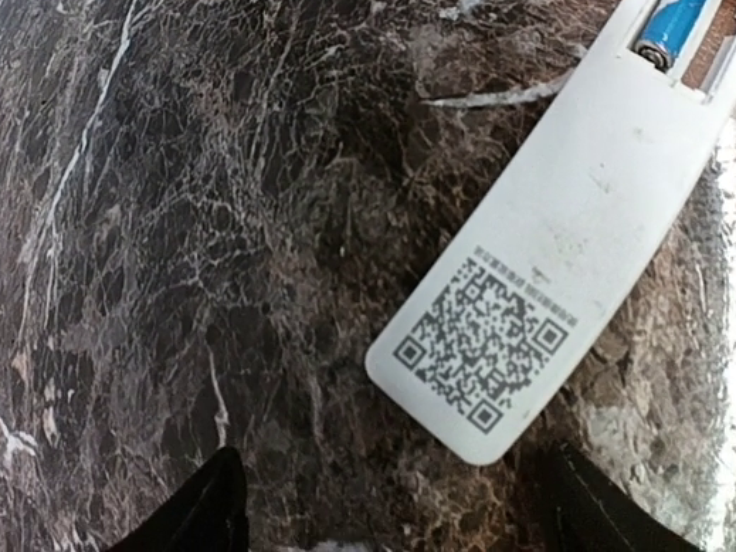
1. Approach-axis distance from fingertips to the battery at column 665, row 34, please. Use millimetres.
38 mm
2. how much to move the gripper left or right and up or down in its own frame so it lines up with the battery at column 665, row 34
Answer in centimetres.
Right 6.1 cm / up 8.6 cm
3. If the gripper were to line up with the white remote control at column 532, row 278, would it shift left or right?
Right
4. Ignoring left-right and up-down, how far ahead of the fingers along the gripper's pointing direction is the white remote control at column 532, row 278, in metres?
0.016 m
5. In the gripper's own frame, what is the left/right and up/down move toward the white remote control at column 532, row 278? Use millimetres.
Right 26 mm / up 38 mm
